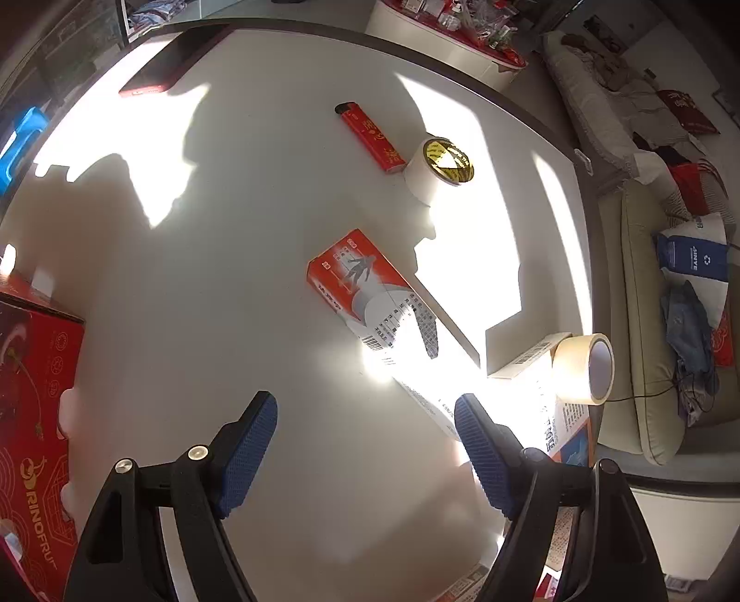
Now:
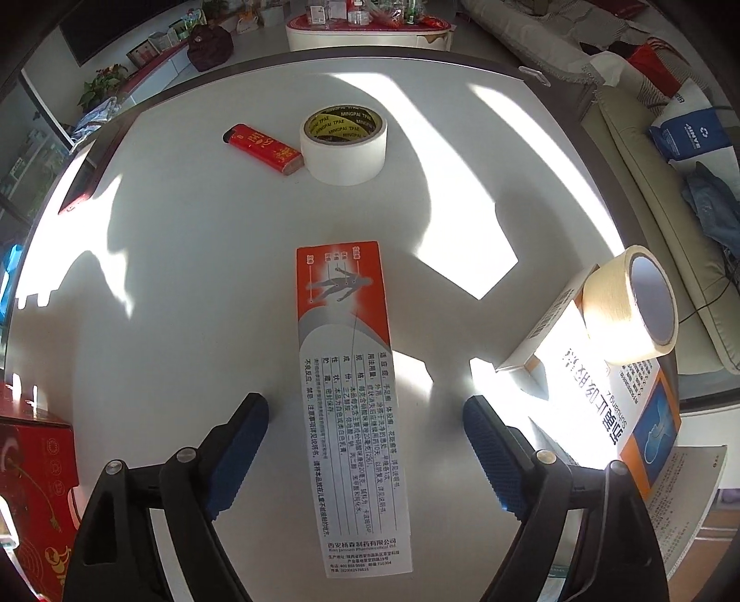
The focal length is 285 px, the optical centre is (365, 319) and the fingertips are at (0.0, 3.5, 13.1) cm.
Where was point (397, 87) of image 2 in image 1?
[481, 132]
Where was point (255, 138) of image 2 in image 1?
[369, 127]
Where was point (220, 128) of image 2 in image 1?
[328, 94]
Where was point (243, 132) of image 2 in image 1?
[358, 113]
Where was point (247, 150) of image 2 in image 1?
[359, 133]
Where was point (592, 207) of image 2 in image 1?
[582, 291]
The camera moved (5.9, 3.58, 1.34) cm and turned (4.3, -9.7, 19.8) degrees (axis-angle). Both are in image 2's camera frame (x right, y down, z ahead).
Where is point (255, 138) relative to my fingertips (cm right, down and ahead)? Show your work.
Same point in image 1: (369, 127)
Lens distortion: too large to triangulate
Depth ≈ 15.7 cm
Right of the camera ≈ -7.6 cm
Down from the camera ≈ -12.5 cm
Offset = (right, down, depth) − fingertips = (-7.6, -12.5, 15.7) − (0.0, 3.5, 13.1) = (-7.6, -16.0, 2.6) cm
If I closed now, would that point be between the fingertips? no
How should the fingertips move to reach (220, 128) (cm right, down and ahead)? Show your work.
Same point in image 1: (328, 94)
Lens distortion: too large to triangulate
Depth ≈ 18.1 cm
Right of the camera ≈ -12.6 cm
Down from the camera ≈ -16.5 cm
Offset = (right, down, depth) − fingertips = (-12.6, -16.5, 18.1) − (0.0, 3.5, 13.1) = (-12.6, -20.0, 5.0) cm
If I closed now, would that point be between the fingertips? no
